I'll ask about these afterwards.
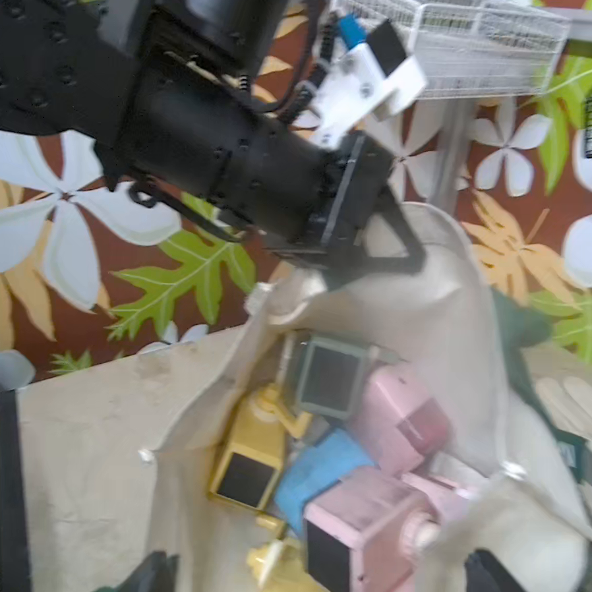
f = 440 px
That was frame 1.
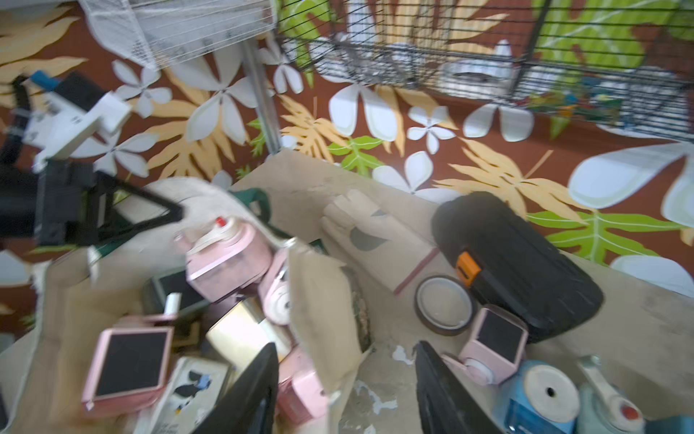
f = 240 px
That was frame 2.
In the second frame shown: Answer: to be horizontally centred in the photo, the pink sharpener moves left.
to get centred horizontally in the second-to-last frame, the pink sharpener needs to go left.
